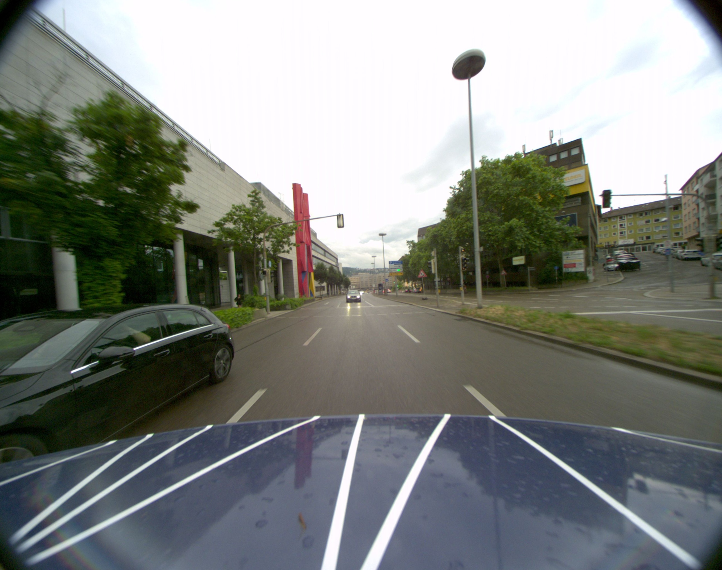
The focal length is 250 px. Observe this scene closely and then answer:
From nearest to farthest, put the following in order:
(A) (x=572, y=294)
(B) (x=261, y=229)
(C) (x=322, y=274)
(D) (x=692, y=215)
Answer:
1. (B) (x=261, y=229)
2. (A) (x=572, y=294)
3. (C) (x=322, y=274)
4. (D) (x=692, y=215)

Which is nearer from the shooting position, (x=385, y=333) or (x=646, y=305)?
(x=385, y=333)

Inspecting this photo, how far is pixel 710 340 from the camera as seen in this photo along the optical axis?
5.33m

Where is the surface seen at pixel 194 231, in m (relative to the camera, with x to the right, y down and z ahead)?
(-13.66, -4.55, 20.67)

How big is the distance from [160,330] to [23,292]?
1780 cm

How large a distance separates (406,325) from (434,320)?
169 cm

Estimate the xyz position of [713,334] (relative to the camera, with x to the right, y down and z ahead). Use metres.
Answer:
(9.11, 1.20, 6.58)

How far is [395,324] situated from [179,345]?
844cm

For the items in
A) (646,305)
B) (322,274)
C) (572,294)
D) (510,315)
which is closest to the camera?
(510,315)

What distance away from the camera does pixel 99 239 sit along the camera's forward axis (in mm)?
7755

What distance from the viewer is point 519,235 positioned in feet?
96.0

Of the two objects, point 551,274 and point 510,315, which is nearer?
point 510,315

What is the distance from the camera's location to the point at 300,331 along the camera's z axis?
9.99 meters

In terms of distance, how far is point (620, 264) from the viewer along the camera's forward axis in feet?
123

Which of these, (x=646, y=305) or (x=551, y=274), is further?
(x=551, y=274)

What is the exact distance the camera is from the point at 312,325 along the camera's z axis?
1156 cm

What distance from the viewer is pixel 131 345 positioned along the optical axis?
3.02 m

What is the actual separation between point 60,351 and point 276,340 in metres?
5.39

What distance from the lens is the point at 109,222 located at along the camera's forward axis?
8.03 meters

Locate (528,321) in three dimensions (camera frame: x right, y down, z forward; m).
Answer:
(5.67, 1.15, 8.66)

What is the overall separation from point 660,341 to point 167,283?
28975 mm

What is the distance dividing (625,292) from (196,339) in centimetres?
2892

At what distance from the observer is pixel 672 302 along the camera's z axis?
13619 mm
